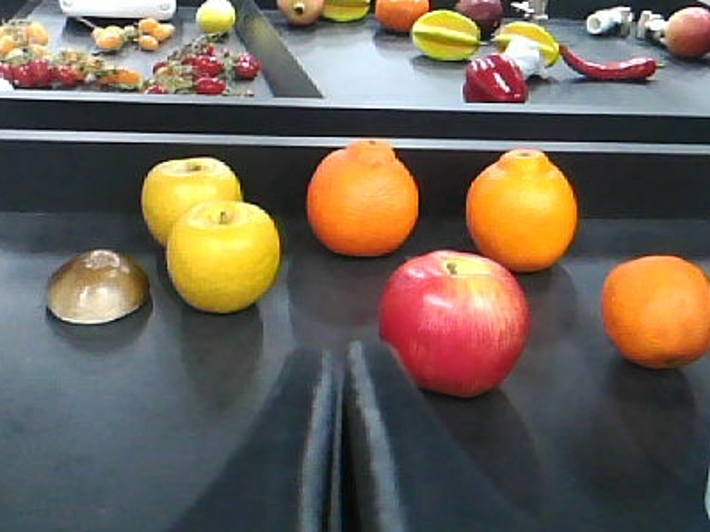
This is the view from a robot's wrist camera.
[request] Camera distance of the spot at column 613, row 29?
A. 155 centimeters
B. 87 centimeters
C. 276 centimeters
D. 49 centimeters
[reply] A. 155 centimeters
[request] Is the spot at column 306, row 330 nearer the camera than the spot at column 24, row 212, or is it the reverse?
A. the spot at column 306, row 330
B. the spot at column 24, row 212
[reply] A. the spot at column 306, row 330
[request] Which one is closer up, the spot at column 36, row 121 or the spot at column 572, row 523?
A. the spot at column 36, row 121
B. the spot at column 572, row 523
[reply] B. the spot at column 572, row 523
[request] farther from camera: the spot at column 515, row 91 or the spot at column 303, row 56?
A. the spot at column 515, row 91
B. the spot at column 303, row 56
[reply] B. the spot at column 303, row 56
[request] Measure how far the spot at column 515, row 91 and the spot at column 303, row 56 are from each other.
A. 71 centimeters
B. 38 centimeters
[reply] B. 38 centimeters
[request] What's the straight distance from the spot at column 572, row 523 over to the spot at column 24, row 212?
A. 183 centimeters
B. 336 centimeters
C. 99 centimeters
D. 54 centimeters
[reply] D. 54 centimeters
